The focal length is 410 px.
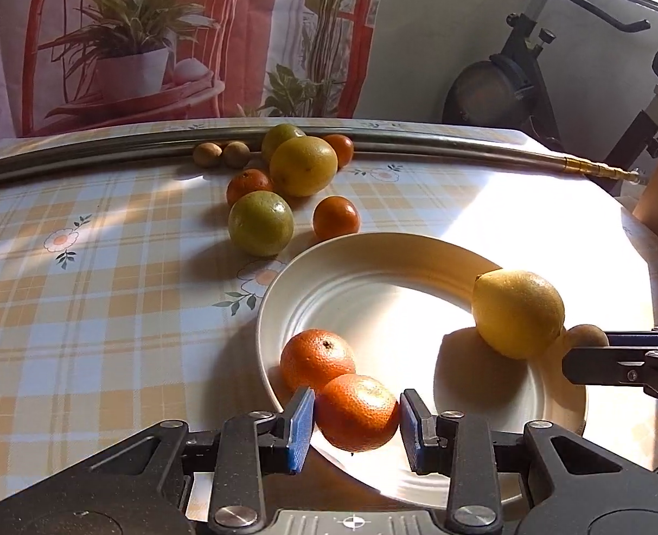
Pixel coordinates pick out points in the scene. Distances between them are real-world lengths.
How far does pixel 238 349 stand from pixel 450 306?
146 mm

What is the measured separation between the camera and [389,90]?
147.9cm

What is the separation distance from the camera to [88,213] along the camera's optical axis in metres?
0.308

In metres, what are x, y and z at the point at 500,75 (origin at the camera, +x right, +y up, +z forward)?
(0.567, 0.667, 1.184)

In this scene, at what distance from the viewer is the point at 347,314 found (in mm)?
251

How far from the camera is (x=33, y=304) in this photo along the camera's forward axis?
0.730 ft

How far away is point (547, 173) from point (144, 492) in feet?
2.046

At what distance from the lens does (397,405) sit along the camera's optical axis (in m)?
0.136

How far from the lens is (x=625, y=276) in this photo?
355mm

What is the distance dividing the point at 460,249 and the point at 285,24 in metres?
0.767

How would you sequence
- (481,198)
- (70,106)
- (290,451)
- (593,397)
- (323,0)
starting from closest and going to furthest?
(290,451), (593,397), (481,198), (70,106), (323,0)

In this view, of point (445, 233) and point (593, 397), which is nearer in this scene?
point (593, 397)

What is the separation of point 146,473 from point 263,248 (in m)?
0.214

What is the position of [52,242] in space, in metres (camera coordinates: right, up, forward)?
(-0.223, 0.024, 0.272)

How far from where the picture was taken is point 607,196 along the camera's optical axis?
537mm

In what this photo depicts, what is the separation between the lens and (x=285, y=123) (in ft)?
1.266

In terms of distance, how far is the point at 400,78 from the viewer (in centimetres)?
146.2

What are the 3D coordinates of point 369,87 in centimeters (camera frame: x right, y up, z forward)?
(14.6, 69.1, 144.0)

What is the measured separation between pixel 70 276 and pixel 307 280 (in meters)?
0.172

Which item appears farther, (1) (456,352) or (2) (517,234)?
(2) (517,234)

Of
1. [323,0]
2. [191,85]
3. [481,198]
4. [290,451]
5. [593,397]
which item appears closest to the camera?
[290,451]

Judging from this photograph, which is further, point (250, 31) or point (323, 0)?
point (323, 0)

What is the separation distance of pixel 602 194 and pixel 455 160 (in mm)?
277
